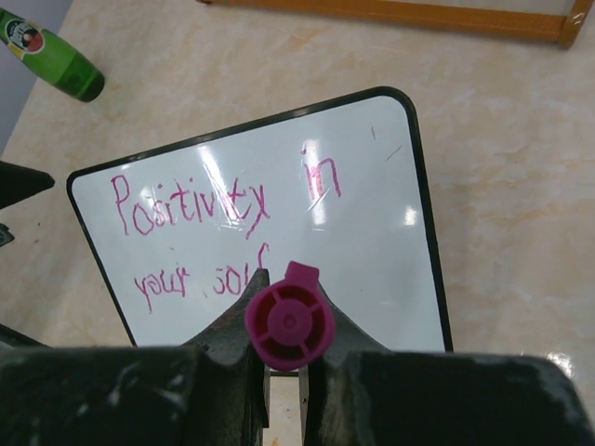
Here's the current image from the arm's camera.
Q1. which of the surface at (x=18, y=40) and the surface at (x=379, y=144) does the camera see from farther away
A1. the surface at (x=18, y=40)

Q2. Work out how far the surface at (x=74, y=112) is from the camera's viewpoint.
A2. approx. 23.9 in

Q3. what is distance of the surface at (x=583, y=282) to the camera
A3. approx. 10.6 in

